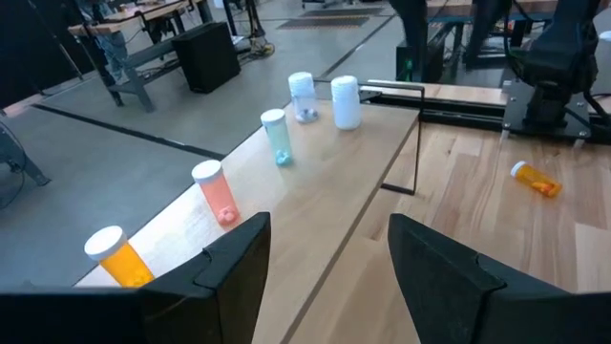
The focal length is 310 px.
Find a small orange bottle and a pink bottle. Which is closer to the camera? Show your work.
Small orange bottle: pixel (525, 173), depth: about 46.4 cm
Pink bottle: pixel (208, 177), depth: about 26.3 cm
Compare the depths: 26.3 < 46.4
Answer: pink bottle
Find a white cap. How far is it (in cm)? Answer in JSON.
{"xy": [105, 243], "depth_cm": 21.9}
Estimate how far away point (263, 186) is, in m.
0.34
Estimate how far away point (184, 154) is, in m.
2.37
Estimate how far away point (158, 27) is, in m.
3.27
